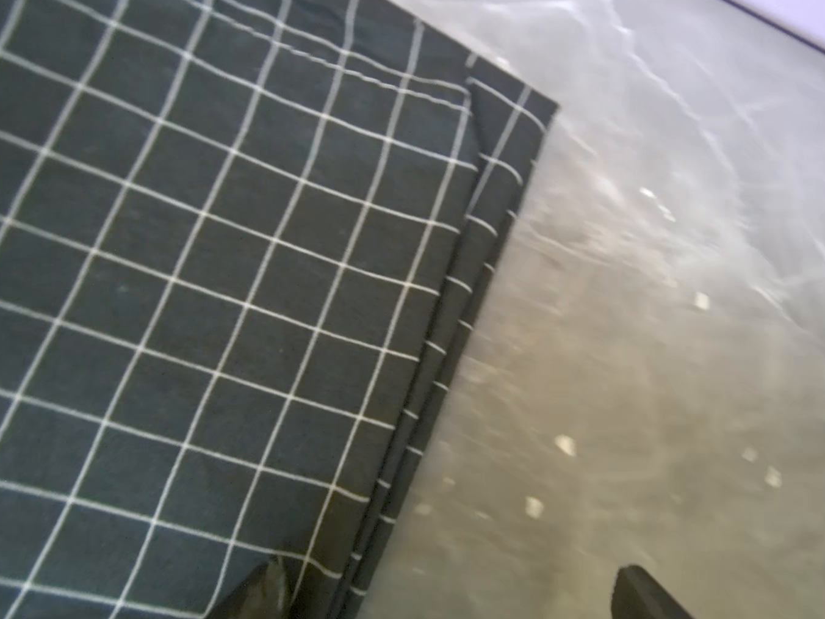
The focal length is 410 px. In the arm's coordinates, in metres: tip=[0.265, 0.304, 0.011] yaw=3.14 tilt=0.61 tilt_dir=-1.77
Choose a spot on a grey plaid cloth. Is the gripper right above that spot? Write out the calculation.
Grey plaid cloth: at (185, 193)
Spot straight below the gripper: (440, 579)
Offset right in the image ≈ -0.064 m
Offset up in the image ≈ 0.086 m
Image right, in the arm's axes = (cos(yaw), sin(yaw)) = (cos(3.14), sin(3.14)) = (-1.000, 0.002)
Image up, in the arm's axes = (-sin(yaw), cos(yaw)) = (-0.002, -1.000)
Move = offset right · image right + offset up · image up = -0.064 · (-1.000, 0.002) + 0.086 · (-0.002, -1.000) = (0.064, -0.086) m
Target = tip + move = (0.265, 0.304) + (0.064, -0.086) = (0.329, 0.218) m
Distance to move = √(0.064² + (-0.086)²) = 0.107 m
Lined up (within 0.02 m)? 0.107 ≥ 0.02, so no
